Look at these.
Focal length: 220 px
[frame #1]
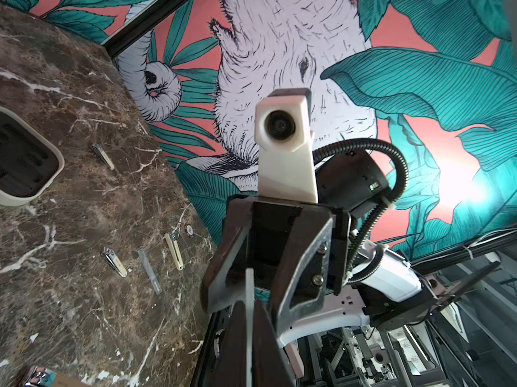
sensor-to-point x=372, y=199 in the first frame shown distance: 0.221 metres
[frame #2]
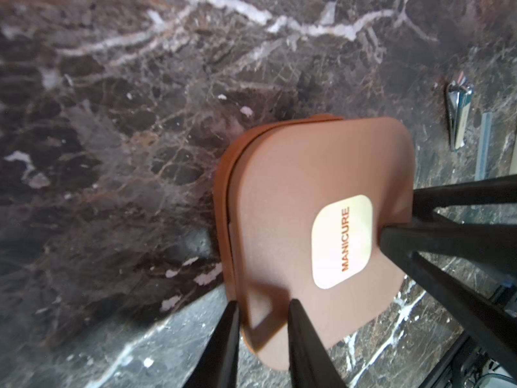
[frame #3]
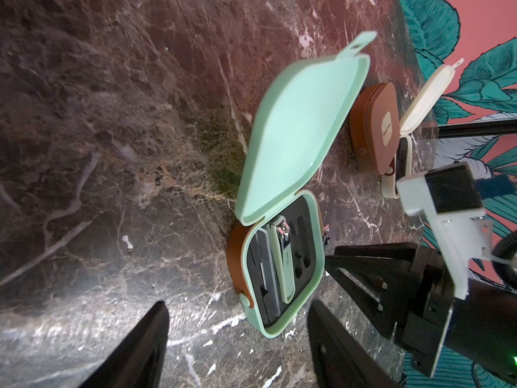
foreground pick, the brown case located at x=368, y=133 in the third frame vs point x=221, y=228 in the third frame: Point x=221, y=228 in the third frame
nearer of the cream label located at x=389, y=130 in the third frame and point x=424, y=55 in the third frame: The cream label located at x=389, y=130 in the third frame
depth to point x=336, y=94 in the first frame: 0.622 metres
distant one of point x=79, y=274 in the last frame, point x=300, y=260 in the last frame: Point x=300, y=260 in the last frame
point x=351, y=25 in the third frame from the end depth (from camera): 0.573 metres
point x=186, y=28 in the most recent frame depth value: 0.137 metres
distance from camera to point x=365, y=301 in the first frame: 0.440 metres
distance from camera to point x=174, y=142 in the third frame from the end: 0.701 metres
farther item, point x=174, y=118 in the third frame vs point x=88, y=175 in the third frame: Point x=174, y=118 in the third frame
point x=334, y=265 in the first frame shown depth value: 0.171 metres
